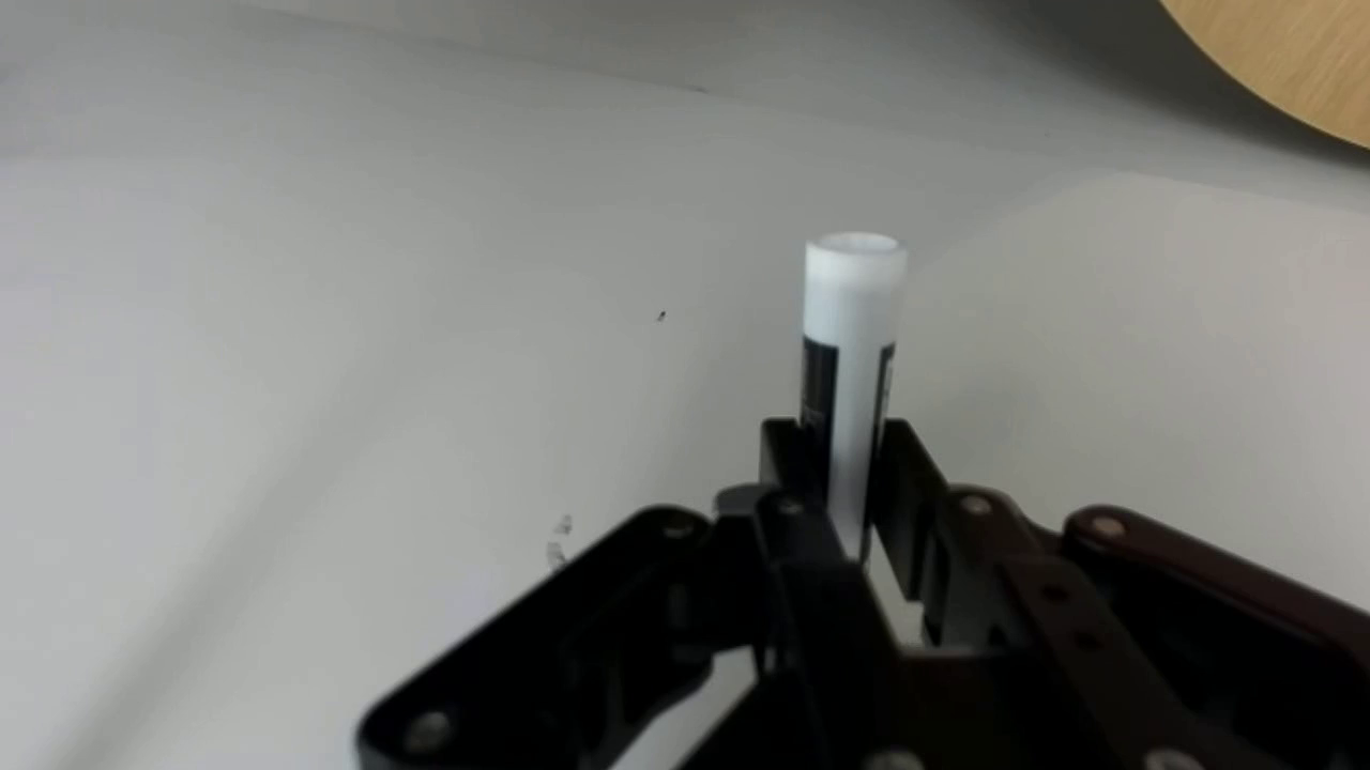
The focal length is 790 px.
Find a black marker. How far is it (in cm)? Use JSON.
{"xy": [852, 289], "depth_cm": 14.0}
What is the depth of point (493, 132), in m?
0.431
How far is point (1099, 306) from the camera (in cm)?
36.3
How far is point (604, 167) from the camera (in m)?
0.412
